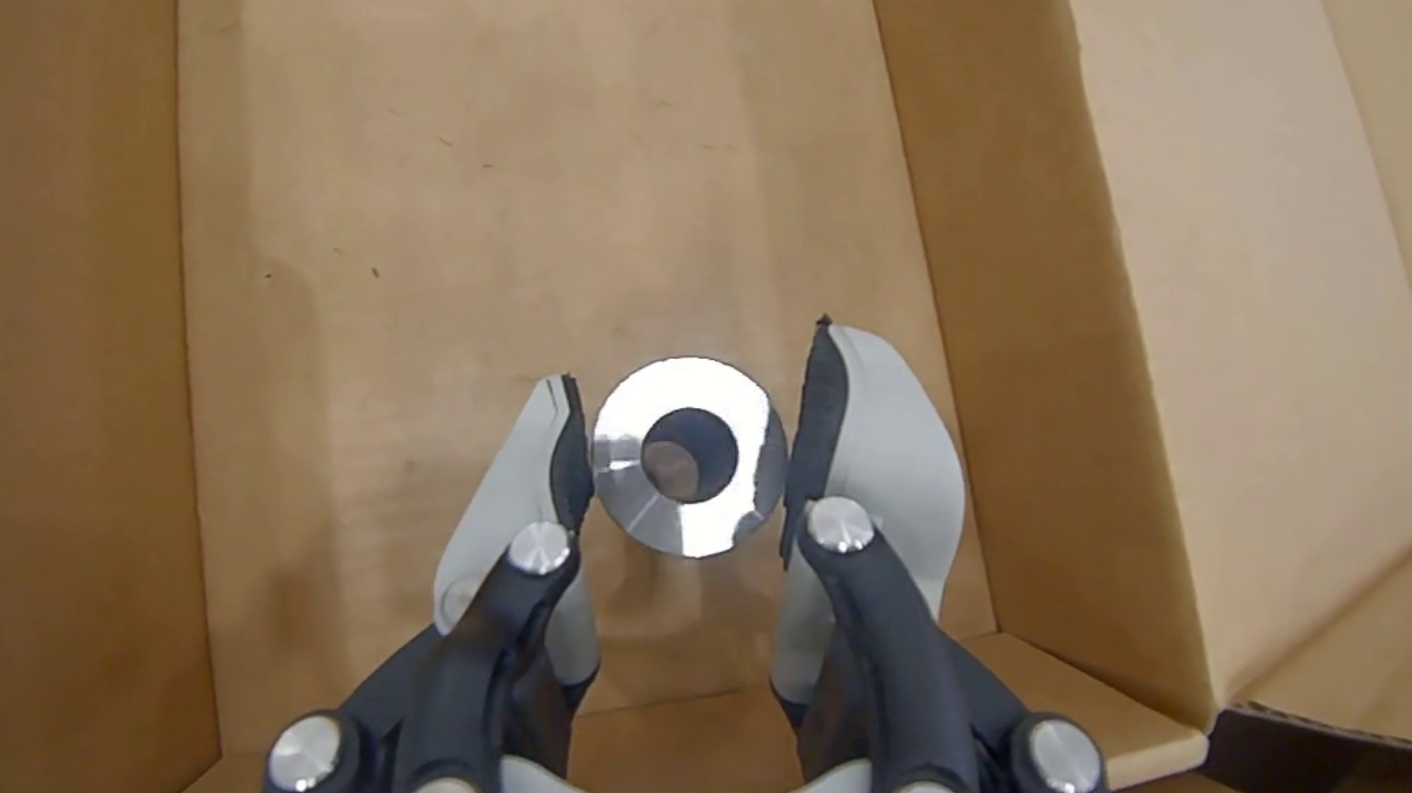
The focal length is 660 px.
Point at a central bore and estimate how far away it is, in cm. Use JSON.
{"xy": [687, 449], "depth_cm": 12.1}
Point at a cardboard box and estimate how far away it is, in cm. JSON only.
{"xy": [383, 77], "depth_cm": 18.2}
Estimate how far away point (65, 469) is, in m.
0.124
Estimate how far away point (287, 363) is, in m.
0.170
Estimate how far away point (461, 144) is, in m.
0.181
